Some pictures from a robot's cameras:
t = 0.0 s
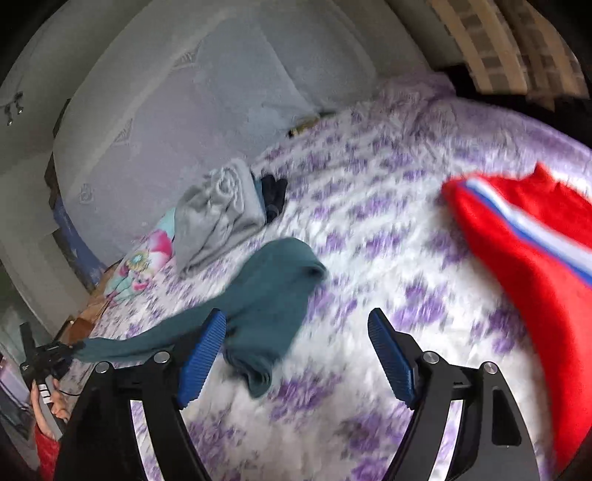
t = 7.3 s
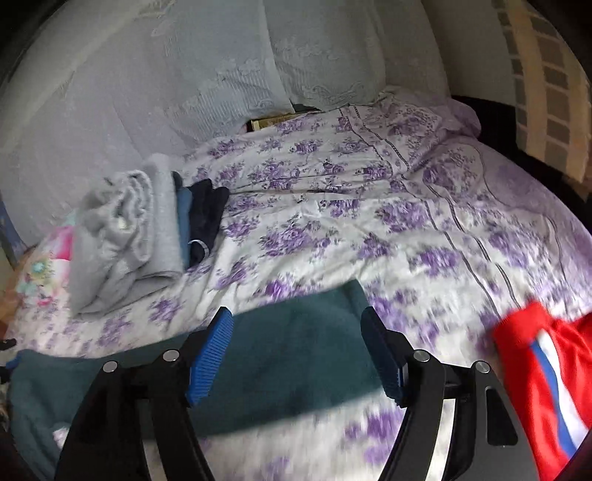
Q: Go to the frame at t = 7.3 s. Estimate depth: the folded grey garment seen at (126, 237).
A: I'd estimate 7.3 inches.
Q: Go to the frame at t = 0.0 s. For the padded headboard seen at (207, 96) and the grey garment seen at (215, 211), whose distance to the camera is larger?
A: The padded headboard is the farther one.
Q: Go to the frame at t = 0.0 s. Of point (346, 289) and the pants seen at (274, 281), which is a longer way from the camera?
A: I think the pants seen at (274, 281).
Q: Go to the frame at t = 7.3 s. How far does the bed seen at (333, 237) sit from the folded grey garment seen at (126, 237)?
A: Around 9.2 inches.
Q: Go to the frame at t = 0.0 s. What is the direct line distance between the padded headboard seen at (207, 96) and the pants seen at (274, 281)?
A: roughly 29.2 inches
